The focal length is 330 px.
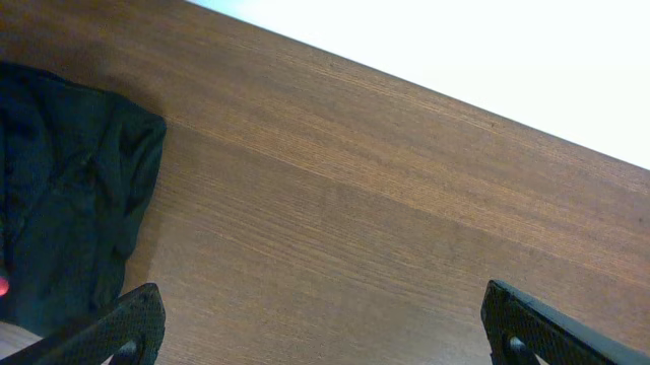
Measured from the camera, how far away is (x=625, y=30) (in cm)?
25.3

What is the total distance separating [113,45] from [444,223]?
0.438 meters

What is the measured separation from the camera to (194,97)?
1.241 feet

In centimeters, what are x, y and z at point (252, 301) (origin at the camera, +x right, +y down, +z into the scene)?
(-7.9, 12.6, 35.0)

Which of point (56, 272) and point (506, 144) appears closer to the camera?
point (56, 272)

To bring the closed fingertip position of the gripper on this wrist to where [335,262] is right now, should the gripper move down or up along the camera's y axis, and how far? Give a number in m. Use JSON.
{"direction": "down", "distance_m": 0.054}

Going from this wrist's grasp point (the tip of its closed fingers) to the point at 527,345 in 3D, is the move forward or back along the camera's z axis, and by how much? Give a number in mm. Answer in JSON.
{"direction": "back", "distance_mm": 20}

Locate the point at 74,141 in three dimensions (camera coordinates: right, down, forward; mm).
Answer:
(-221, -37, 286)

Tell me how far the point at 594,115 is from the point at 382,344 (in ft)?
1.118

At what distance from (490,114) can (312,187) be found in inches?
9.56

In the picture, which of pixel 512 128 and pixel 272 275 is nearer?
pixel 272 275

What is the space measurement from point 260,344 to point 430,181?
26.1 centimetres

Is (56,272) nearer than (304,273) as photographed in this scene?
Yes

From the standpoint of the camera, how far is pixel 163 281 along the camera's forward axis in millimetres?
344

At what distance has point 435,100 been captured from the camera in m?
0.407

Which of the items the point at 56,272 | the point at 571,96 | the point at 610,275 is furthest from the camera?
the point at 610,275

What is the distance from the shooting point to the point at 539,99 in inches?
14.22

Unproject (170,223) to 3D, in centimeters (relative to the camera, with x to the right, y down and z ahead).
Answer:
(-16.8, 4.4, 35.4)

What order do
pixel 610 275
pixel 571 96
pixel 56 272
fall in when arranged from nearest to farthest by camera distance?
1. pixel 56 272
2. pixel 571 96
3. pixel 610 275

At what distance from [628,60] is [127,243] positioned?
19.38 inches

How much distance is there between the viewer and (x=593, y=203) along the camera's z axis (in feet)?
1.338

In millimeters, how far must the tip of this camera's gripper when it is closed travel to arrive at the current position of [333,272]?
276

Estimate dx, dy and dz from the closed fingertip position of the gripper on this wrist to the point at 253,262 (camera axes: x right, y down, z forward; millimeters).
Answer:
(-78, 52, 261)

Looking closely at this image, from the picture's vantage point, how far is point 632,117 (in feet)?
1.116

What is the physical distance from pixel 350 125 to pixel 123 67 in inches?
10.67

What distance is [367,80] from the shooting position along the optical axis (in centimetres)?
40.3

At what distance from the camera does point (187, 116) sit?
0.374 metres
